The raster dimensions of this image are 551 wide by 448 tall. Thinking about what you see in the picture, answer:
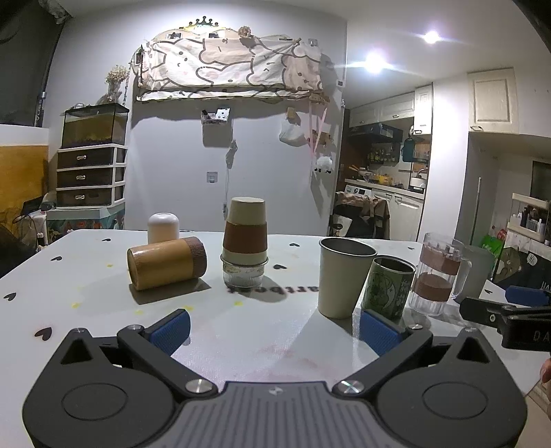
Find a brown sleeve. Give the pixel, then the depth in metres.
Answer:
[245, 232], 0.402 metres

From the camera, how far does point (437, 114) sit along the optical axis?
1618mm

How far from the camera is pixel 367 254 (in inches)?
13.96

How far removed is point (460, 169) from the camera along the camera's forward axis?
1478 mm

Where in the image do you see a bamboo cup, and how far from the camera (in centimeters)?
(167, 264), 36.8 centimeters

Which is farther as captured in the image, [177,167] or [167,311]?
[177,167]

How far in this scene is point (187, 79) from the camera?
3.255 feet

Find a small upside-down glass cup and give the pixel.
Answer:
[243,272]

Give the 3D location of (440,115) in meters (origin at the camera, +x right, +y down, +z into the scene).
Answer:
(1.377, -1.128, 1.584)

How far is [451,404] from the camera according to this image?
1.76 inches

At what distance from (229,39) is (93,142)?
0.84m

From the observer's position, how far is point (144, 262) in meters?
0.34

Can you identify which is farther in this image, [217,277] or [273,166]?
[273,166]

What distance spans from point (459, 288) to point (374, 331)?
1.337ft

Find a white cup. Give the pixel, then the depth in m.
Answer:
(164, 227), 0.418 m

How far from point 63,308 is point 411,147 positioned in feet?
10.77

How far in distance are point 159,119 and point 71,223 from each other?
0.65m

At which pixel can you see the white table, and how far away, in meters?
(258, 345), 0.286 meters

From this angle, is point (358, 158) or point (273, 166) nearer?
point (273, 166)

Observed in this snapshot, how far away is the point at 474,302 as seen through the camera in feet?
0.49

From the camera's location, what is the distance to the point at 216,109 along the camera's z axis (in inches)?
43.62

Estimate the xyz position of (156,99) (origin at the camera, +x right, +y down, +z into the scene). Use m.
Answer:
(-0.575, -0.740, 0.999)
